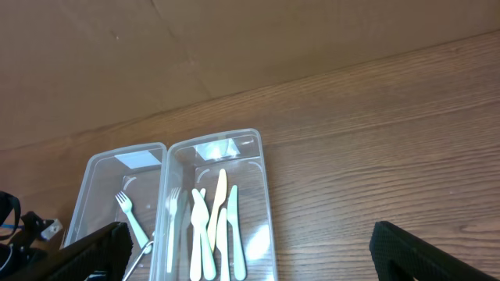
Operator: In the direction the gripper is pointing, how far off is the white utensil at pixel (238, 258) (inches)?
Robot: about 9.9 inches
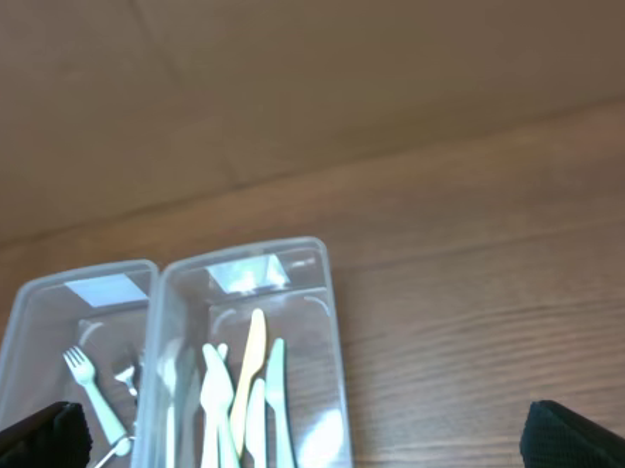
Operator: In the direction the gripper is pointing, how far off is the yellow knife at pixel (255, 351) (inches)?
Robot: about 14.2 inches
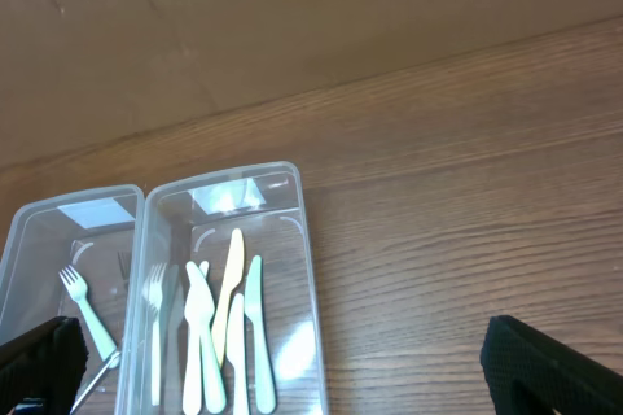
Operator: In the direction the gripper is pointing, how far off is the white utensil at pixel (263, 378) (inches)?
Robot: about 9.8 inches
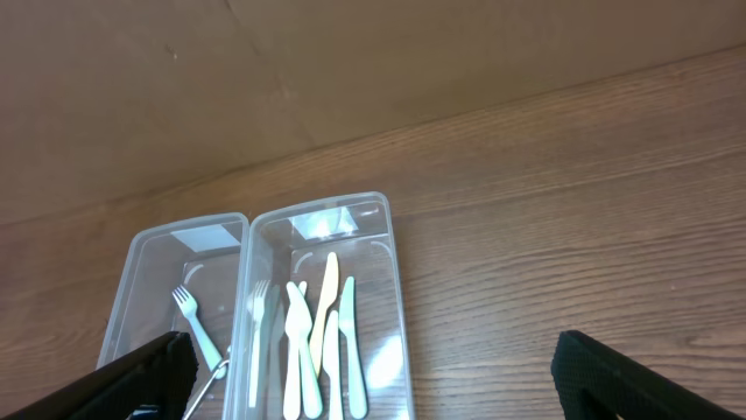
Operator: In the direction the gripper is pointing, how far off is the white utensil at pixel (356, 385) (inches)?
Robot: about 9.9 inches
